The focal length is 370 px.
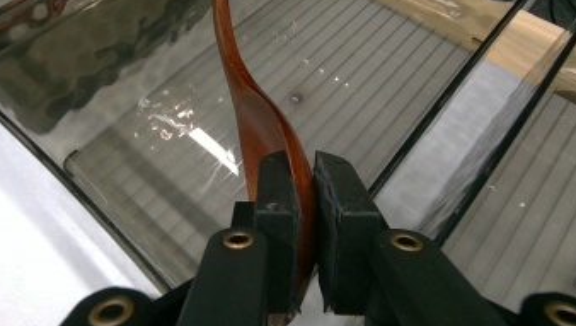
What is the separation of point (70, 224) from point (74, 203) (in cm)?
1.2

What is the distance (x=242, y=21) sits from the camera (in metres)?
0.267

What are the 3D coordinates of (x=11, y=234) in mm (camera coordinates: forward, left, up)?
(187, 147, -38)

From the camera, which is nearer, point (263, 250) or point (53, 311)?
point (263, 250)

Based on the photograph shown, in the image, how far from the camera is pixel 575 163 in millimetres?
226

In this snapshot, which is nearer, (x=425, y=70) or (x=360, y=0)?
(x=425, y=70)

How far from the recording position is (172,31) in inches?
8.69

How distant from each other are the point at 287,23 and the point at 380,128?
0.350ft

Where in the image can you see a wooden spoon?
[244, 94]

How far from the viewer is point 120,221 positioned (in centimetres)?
19.1

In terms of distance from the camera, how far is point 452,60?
0.855 feet

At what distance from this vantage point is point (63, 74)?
0.576 feet

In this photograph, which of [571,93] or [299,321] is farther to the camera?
[571,93]

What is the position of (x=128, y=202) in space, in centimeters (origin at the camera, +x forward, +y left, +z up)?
(19.8, 8.8, -2.1)

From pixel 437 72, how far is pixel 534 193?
9.5cm

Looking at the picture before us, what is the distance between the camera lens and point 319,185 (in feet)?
0.302

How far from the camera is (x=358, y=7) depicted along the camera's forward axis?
0.919 feet

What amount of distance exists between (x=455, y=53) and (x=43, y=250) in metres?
0.283
